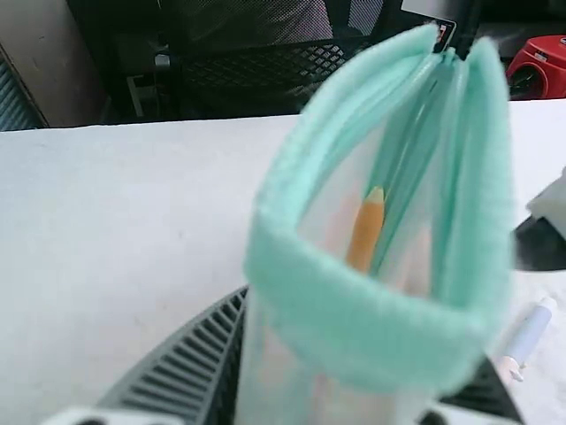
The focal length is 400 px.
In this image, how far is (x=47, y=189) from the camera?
0.383m

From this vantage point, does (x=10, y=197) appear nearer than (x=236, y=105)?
Yes

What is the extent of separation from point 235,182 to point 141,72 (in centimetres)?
85.3

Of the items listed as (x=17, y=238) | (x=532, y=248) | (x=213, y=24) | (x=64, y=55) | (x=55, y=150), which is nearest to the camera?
(x=532, y=248)

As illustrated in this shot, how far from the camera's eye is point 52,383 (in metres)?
0.249

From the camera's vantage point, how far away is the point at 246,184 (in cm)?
39.3

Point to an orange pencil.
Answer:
(363, 233)

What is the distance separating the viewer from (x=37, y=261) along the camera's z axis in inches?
12.63

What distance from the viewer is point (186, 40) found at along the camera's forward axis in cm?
63.4

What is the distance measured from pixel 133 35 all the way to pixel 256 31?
0.512 meters

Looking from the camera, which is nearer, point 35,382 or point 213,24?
point 35,382

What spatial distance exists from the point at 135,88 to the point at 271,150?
0.872 m

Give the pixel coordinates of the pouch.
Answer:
[380,292]

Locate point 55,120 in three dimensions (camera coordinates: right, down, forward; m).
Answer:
(-0.456, -0.183, 0.796)

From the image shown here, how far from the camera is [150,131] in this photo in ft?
1.492

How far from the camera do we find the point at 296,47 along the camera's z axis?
2.302 ft

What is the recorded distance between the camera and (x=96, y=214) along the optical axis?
0.362 m

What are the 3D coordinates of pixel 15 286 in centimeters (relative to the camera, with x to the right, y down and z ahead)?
(-20.3, 5.5, 30.2)

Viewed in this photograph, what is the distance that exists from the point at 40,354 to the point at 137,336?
62 millimetres
